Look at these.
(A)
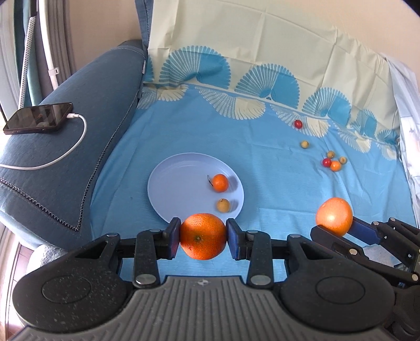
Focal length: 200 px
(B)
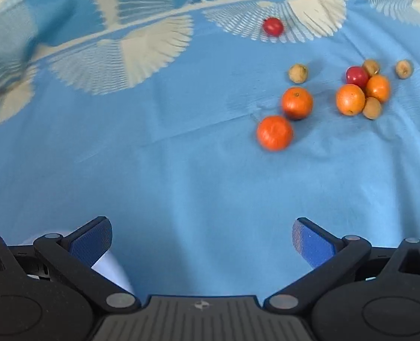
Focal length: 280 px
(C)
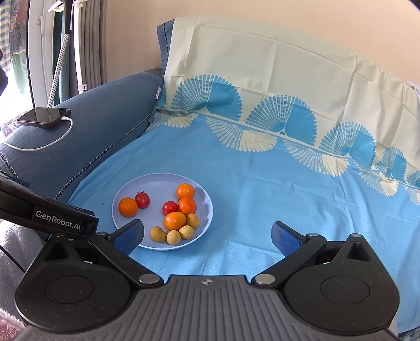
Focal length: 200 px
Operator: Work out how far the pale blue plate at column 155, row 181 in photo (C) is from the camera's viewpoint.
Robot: approximately 0.427 meters
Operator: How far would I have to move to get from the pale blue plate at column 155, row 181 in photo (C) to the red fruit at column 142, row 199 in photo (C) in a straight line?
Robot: approximately 0.070 meters
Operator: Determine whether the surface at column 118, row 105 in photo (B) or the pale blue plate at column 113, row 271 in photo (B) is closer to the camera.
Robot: the pale blue plate at column 113, row 271 in photo (B)
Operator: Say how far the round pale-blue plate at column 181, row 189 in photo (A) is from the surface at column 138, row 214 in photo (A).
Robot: approximately 0.102 meters
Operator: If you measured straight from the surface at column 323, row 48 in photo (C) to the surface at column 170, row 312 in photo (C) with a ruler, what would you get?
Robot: approximately 0.792 meters
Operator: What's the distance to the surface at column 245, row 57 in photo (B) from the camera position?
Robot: approximately 0.371 meters
